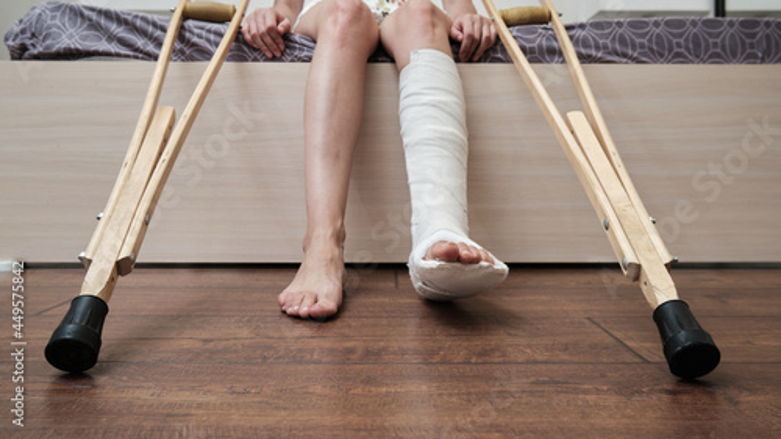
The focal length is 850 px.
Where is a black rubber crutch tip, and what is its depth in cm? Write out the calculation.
Position in the image: (684, 341)
Opposite edges: (664, 303), (703, 374)
Size in the image = sqrt((703 - 664)^2 + (374 - 303)^2) = 81 px
Actual size: about 12.0 cm
Distance from the camera = focal length * actual size / size in the image = 850 * 12.0 / 81 = 125.9 cm
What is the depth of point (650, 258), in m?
1.40
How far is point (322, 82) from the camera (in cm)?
187.8
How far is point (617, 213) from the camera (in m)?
1.46
